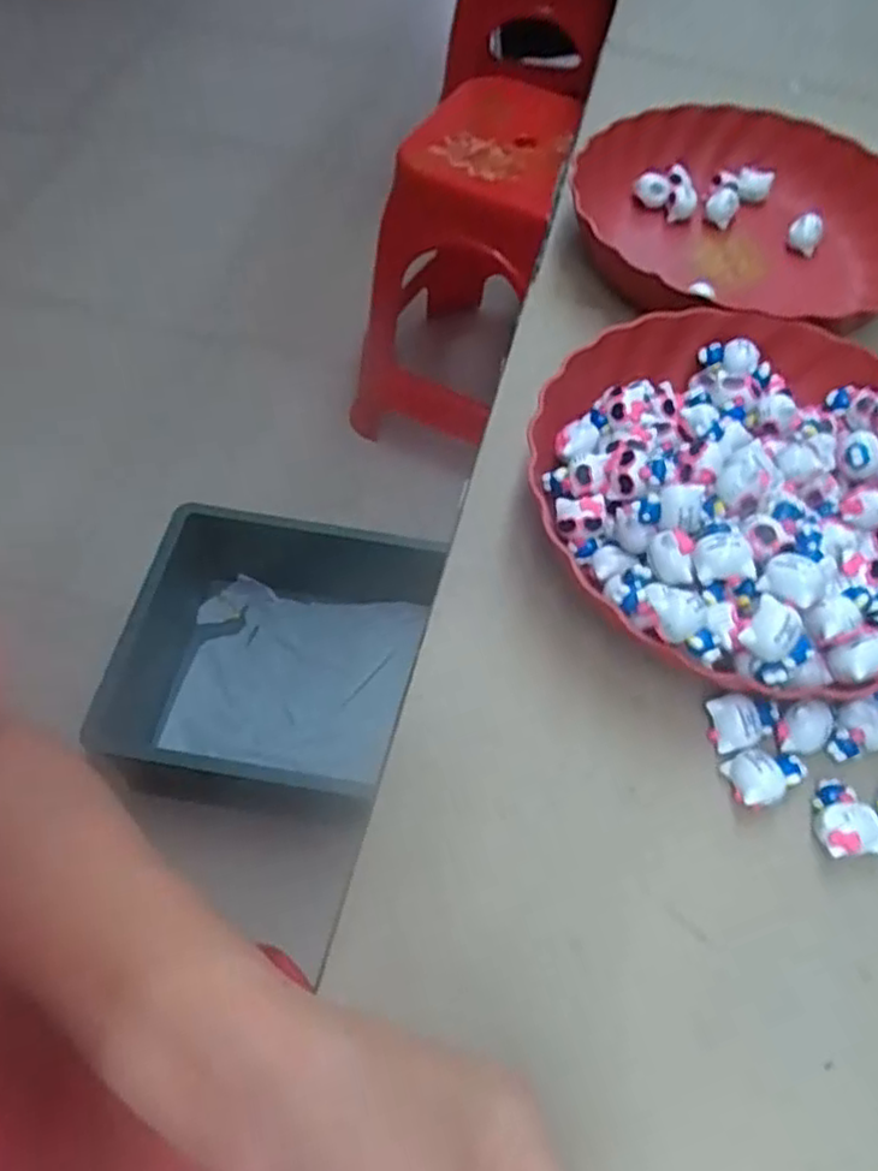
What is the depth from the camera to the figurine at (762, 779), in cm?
37.8
